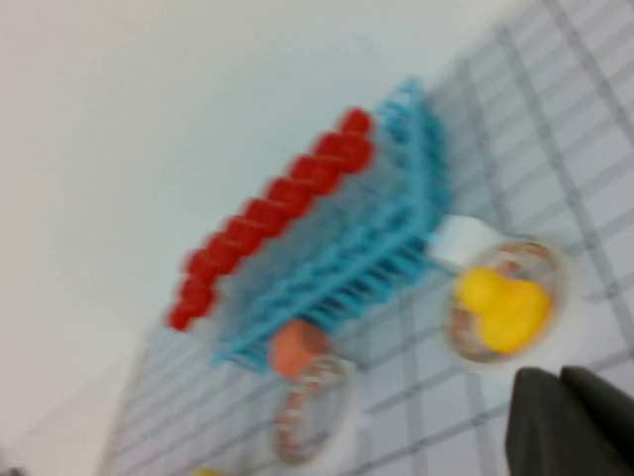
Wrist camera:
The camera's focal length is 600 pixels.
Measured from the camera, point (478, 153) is 0.490 m away.
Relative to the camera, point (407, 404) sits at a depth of 0.395 m.
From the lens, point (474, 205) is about 0.458 m away.
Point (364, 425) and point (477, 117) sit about 0.279 m from each other.
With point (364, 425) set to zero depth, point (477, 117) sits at 0.105 m.
